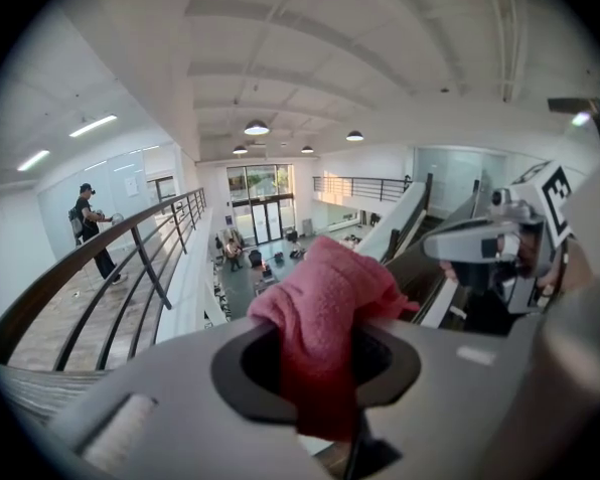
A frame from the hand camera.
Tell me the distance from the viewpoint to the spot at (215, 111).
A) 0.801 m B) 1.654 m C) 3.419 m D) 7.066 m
C)
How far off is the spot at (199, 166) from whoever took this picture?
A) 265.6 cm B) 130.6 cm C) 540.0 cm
C)
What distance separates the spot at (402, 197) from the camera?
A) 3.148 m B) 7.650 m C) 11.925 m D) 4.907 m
A)
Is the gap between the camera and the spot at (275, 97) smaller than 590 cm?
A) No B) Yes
B)
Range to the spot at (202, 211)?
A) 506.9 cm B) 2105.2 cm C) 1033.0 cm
A)
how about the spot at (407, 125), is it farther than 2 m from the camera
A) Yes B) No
A)
